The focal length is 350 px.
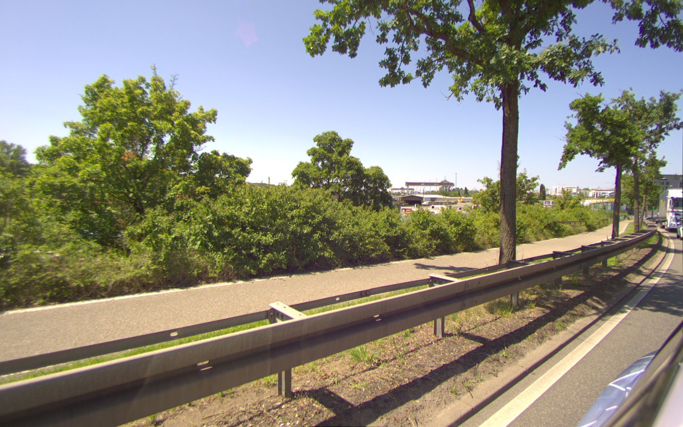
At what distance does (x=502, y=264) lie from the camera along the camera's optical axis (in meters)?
6.23

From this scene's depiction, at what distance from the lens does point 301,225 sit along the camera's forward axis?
7.12 meters

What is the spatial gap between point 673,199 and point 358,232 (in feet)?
139

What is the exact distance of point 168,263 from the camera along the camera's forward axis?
220 inches

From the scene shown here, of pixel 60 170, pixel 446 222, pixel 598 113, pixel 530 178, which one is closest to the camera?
pixel 60 170

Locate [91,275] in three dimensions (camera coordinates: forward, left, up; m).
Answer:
(4.84, 3.37, -0.88)

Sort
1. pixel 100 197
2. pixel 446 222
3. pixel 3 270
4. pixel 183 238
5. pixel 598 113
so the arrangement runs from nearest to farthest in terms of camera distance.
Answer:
pixel 3 270, pixel 183 238, pixel 100 197, pixel 446 222, pixel 598 113

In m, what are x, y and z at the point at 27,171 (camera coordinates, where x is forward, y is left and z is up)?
(5.54, 4.85, 0.57)

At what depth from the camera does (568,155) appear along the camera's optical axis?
14.4 m

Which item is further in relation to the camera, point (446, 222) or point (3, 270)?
point (446, 222)

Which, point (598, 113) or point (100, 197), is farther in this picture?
point (598, 113)

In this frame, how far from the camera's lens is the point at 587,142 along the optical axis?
556 inches

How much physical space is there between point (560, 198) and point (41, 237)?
46.5 meters

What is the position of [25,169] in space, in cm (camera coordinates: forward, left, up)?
(545, 481, 59)

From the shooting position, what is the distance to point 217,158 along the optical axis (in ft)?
27.4

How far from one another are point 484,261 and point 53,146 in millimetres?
10341

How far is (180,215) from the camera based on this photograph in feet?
22.0

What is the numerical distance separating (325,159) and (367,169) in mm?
3194

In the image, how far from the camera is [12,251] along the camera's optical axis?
480 cm

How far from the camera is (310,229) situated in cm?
741

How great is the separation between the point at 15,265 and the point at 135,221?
1638mm

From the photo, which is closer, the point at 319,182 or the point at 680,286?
the point at 680,286

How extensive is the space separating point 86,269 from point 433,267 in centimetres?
640
